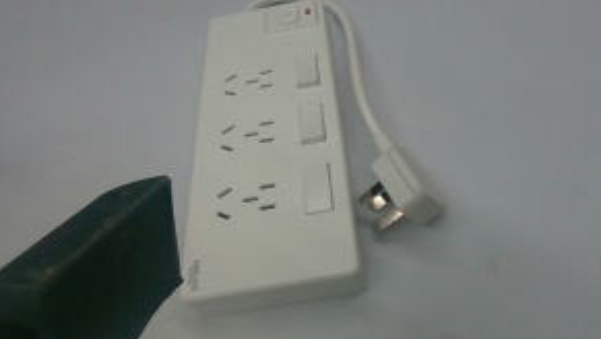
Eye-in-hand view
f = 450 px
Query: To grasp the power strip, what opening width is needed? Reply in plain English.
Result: I'd say 84 mm.
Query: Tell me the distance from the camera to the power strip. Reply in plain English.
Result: That's 218 mm.
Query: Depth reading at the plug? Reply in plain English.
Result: Maybe 214 mm.
